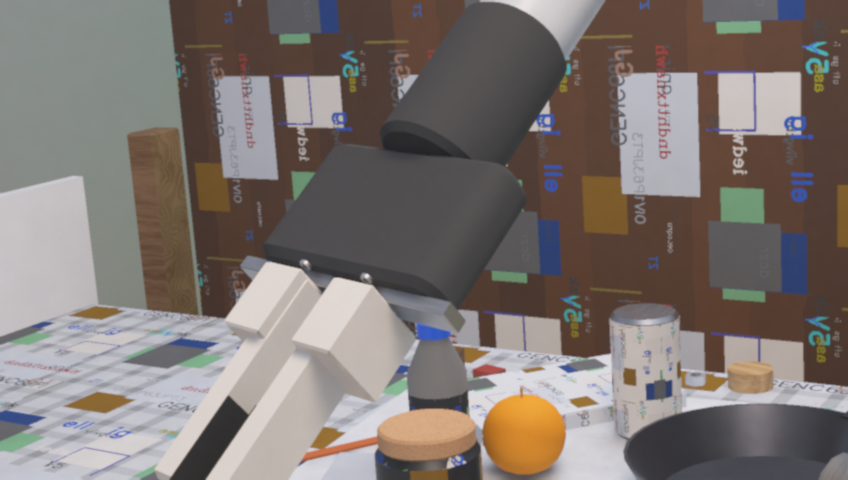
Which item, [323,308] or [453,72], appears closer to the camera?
[323,308]

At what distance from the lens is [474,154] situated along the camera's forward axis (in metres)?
0.524

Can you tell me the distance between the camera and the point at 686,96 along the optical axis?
1739 millimetres

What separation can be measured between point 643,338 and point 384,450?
1.299 feet

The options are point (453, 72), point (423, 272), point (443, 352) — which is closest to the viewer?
point (423, 272)

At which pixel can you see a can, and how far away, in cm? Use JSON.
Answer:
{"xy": [644, 365], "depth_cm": 130.7}

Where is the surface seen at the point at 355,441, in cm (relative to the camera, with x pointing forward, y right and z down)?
(136.3, -6.7, 19.8)

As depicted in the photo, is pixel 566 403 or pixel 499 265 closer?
pixel 566 403

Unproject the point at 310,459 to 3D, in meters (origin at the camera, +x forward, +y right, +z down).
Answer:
(1.342, -0.110, 0.212)

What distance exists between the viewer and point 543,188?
1.874 meters

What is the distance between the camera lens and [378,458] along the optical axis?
995mm

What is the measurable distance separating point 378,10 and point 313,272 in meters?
1.463

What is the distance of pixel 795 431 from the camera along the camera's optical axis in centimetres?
126.2

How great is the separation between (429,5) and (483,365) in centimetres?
58.0

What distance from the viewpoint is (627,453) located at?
1.186m

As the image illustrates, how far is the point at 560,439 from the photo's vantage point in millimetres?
1252

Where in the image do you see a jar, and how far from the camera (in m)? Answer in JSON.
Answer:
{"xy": [428, 447], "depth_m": 0.968}

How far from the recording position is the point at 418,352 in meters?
1.219

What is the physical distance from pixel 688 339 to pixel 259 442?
1396 mm
